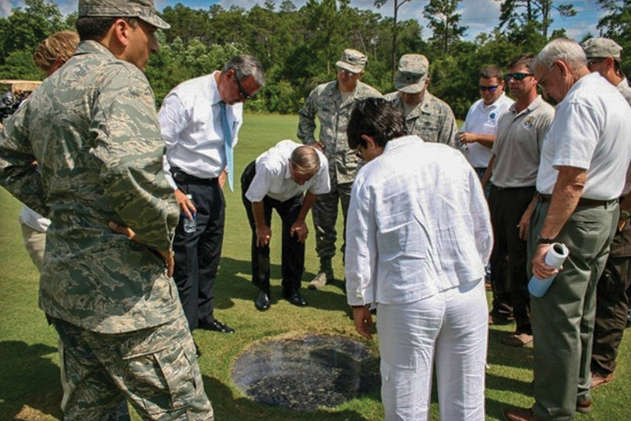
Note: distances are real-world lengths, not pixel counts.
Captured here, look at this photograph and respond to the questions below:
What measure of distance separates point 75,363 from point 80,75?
1278mm

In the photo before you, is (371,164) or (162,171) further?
(371,164)

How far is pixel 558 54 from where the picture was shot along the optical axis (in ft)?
10.1

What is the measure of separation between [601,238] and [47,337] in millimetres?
4141

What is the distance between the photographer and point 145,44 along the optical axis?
2.31m

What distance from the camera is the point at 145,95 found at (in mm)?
2133

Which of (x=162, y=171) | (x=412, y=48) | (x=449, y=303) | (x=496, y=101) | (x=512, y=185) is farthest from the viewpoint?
(x=412, y=48)

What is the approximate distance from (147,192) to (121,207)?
113 mm

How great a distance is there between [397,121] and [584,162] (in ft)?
3.47

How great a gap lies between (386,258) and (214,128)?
2.06 metres

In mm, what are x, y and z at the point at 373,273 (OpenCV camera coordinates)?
(284, 311, 2658)

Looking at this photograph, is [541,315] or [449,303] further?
[541,315]

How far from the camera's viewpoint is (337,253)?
6980 mm

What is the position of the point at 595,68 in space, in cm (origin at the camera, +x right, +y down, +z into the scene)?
(204, -104, 395)

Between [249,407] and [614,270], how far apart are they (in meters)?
2.74

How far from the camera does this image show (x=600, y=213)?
3.13m

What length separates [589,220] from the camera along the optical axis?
312 cm

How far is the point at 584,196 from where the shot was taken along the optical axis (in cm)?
309

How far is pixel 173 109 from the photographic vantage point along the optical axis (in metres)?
3.96

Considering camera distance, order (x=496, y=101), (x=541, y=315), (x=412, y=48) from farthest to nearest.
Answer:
1. (x=412, y=48)
2. (x=496, y=101)
3. (x=541, y=315)

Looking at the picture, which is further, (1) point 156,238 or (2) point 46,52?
(2) point 46,52

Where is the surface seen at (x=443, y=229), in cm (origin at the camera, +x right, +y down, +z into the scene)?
(59, 9, 250)

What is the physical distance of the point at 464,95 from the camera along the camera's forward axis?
3638 cm
